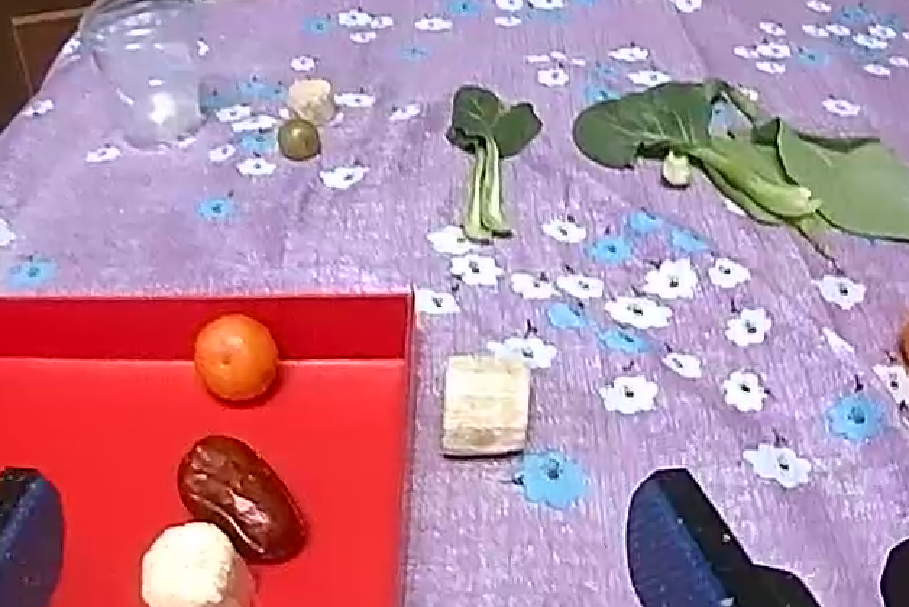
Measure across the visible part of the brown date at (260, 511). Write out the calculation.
Real size ~ 4.8 cm
Endpoints: (185, 456), (303, 543)
Size in the image = sqrt((303 - 185)**2 + (543 - 456)**2) = 147 px
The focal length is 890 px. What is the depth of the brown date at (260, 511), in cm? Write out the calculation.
Distance = focal length * real size / size in the image = 890 * 4.8 / 147 = 29.1 cm
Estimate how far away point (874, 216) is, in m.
0.41
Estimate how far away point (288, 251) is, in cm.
43.2
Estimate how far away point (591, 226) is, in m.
0.43
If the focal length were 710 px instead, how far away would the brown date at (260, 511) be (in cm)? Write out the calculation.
Distance = focal length * real size / size in the image = 710 * 4.8 / 147 = 23.2 cm
